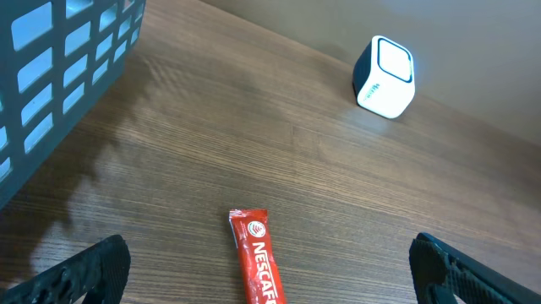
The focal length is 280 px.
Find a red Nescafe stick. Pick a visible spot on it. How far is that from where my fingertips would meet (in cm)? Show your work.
Where the fingertips would meet: pixel (268, 249), depth ≈ 9.5 cm
Red Nescafe stick: pixel (264, 290), depth ≈ 18.8 cm
Forward = object depth − fingertip depth = 18.8 − 9.5 = 9.3 cm
Right of the fingertips ≈ -0.4 cm
Down from the fingertips ≈ 6.1 cm
Total distance = √(forward² + right² + down²) = √(9.3² + (-0.4)² + 6.1²) = 11.1 cm
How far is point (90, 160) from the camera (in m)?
0.214
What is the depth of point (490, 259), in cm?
33.5
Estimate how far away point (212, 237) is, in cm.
21.3
